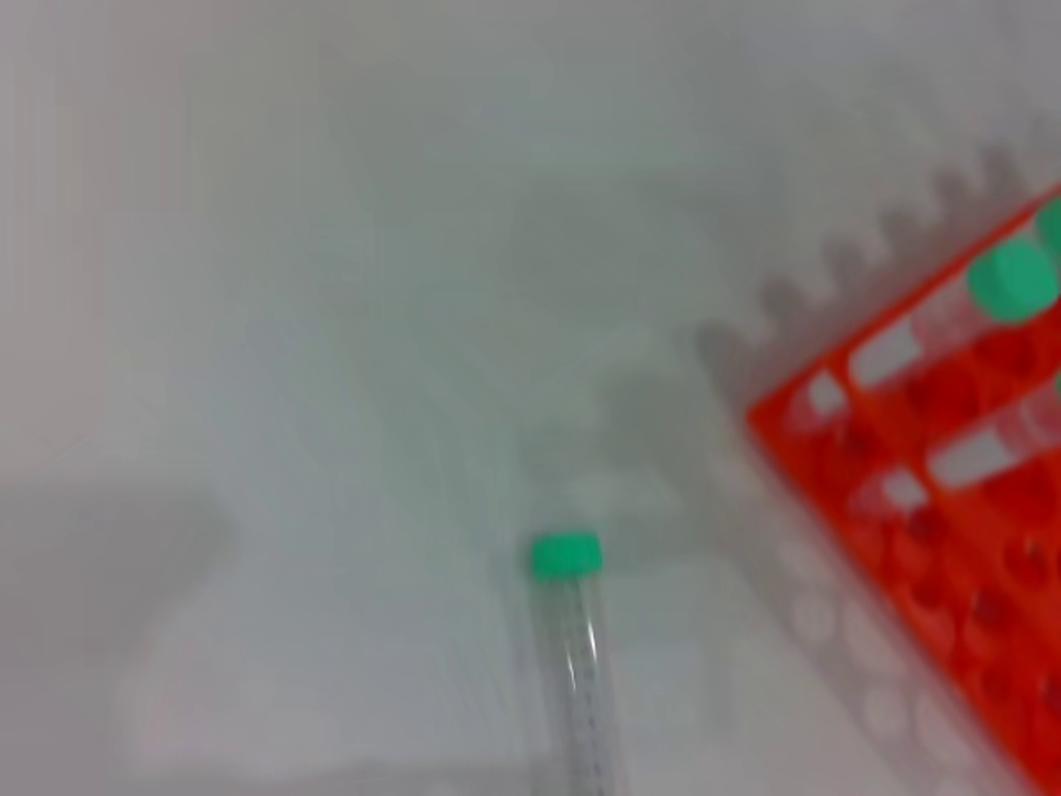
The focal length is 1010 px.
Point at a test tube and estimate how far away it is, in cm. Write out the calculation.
Location: (566, 556)
Opposite edges: (550, 666), (606, 661)
Size in the image = √((606 − 550)² + (666 − 661)²) = 56 px
True size ≈ 1.8 cm
Distance = focal length × true size / size in the image = 1010 × 1.8 / 56 = 32.5 cm
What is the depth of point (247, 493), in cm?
30.2
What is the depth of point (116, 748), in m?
0.266
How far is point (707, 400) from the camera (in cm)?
37.0
